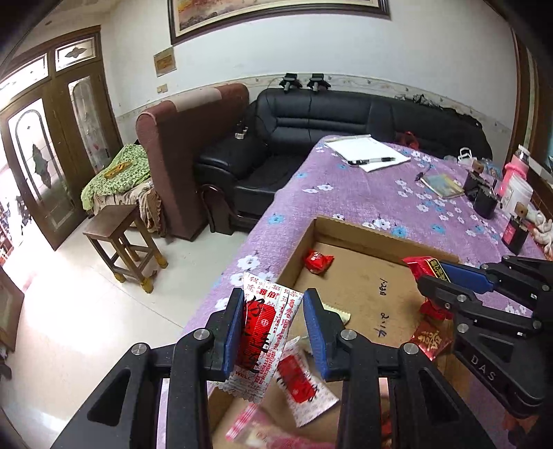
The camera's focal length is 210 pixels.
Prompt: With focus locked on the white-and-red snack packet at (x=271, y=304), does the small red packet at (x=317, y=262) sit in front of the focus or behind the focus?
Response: Behind the focus

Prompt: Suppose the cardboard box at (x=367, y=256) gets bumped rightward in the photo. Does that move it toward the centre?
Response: No

